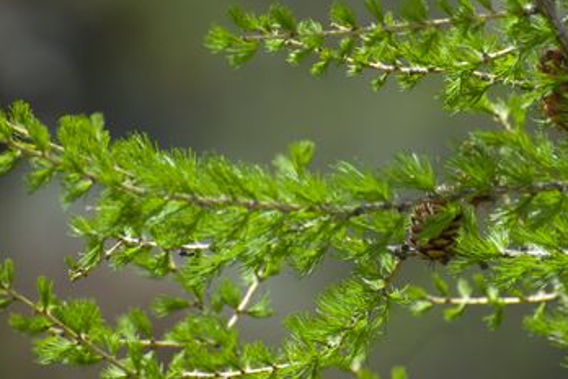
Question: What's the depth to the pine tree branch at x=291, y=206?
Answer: About 64 cm.

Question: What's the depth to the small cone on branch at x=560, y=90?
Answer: About 71 cm.

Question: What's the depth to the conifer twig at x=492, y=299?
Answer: About 73 cm.

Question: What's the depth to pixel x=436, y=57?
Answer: About 72 cm.

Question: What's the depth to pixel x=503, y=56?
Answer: About 72 cm.

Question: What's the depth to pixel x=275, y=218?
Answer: About 64 cm.

